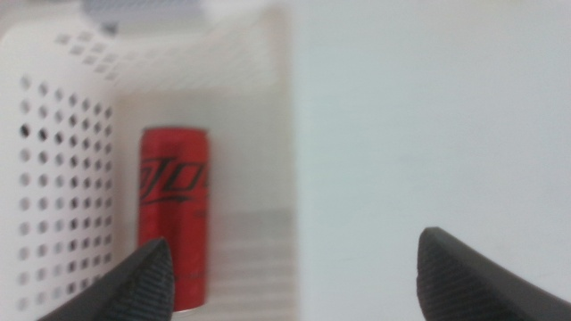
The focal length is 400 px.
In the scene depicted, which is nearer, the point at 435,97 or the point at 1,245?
the point at 1,245

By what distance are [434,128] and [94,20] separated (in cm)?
27.8

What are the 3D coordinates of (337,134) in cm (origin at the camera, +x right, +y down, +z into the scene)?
(4.3, -2.6, 36.8)

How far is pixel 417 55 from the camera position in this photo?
0.370 meters

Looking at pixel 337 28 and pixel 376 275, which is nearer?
pixel 376 275

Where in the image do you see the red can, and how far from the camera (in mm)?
[174, 214], 308 mm

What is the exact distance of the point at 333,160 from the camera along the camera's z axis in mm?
365

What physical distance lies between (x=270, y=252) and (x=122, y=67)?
195mm

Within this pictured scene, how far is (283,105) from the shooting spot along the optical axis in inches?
14.71

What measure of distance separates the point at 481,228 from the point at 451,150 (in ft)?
0.234

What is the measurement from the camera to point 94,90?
32.4cm

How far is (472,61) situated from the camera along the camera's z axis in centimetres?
36.4

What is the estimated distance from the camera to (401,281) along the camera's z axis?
34.8 cm

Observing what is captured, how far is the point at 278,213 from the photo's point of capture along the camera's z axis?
36.1 centimetres

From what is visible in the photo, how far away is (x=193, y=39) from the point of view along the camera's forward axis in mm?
277

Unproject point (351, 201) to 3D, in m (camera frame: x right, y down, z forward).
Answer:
(0.055, 0.035, 0.360)

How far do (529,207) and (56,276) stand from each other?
0.371 meters

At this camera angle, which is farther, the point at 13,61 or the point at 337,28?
the point at 337,28
